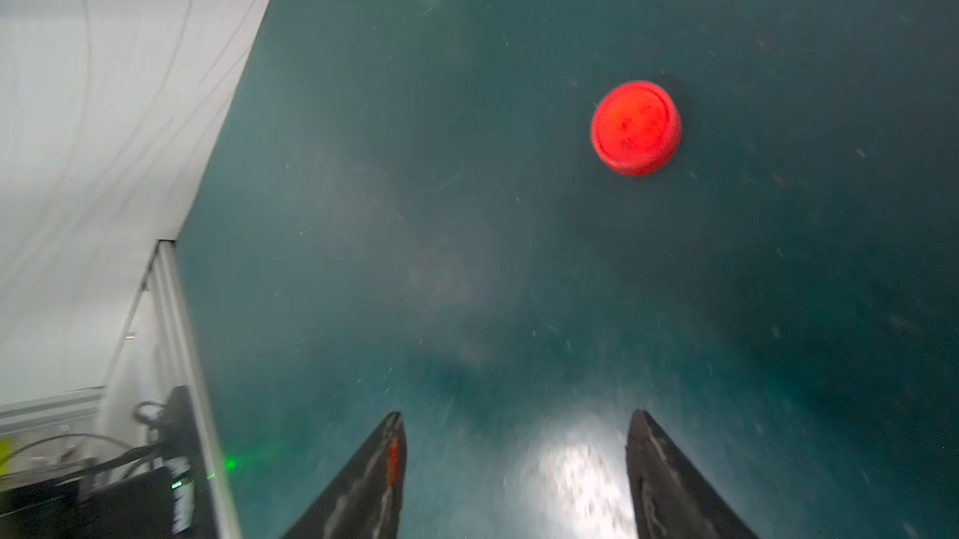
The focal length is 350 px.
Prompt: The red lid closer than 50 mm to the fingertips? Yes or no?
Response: No.

